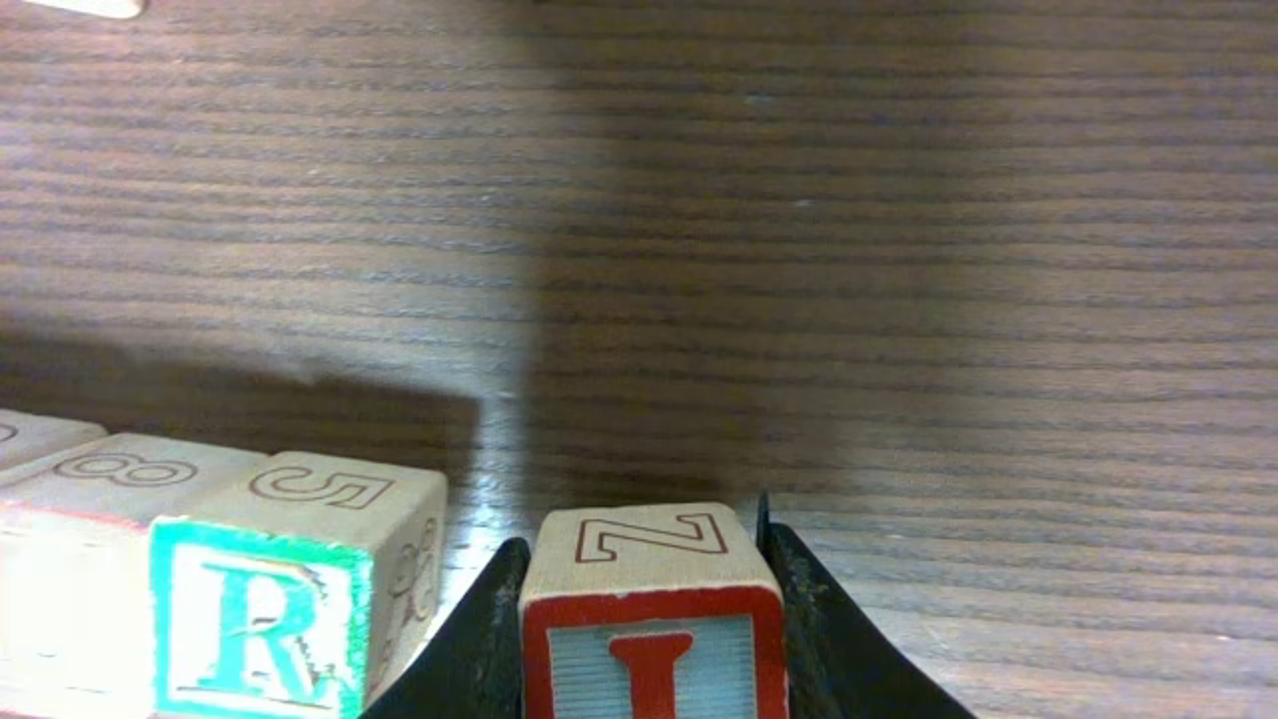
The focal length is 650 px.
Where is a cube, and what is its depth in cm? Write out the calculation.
Pixel: (649, 598)
Opposite edges: (522, 611), (781, 611)
Size in the image = 781 − 522 = 259 px
Physical size ≈ 2.9 cm
Depth = focal length × physical size / size in the image = 650 × 2.9 / 259 = 7.3 cm
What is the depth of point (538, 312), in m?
0.108
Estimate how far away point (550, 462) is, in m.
0.111
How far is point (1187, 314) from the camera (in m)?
0.104
